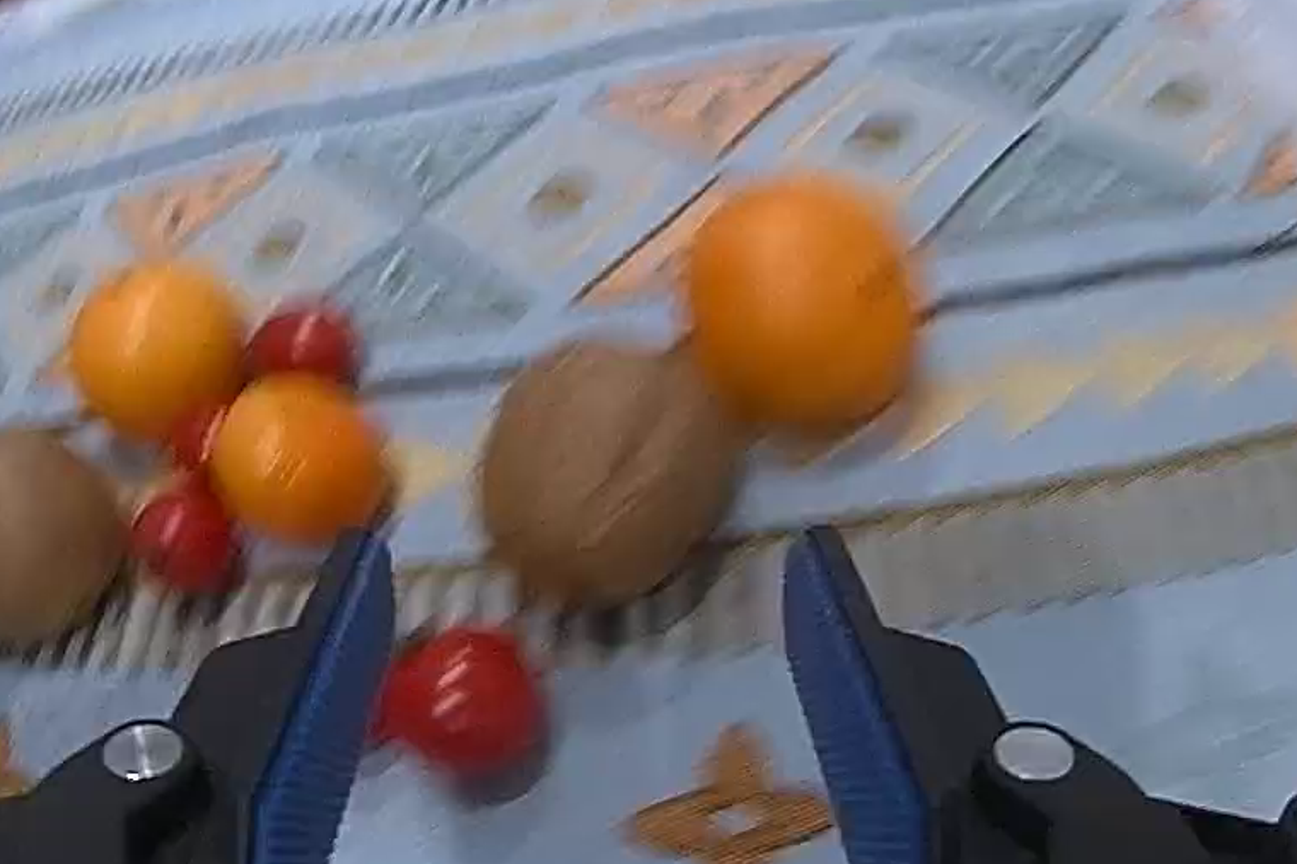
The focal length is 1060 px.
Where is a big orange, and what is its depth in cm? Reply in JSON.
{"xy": [804, 316], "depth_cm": 22.5}
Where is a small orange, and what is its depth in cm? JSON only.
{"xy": [159, 332], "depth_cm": 28.4}
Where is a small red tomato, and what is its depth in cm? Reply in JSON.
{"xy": [302, 340], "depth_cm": 29.1}
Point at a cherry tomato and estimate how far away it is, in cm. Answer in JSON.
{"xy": [463, 695], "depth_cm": 19.9}
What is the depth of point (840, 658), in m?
0.094
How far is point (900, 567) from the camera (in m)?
0.222
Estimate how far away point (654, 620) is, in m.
0.230
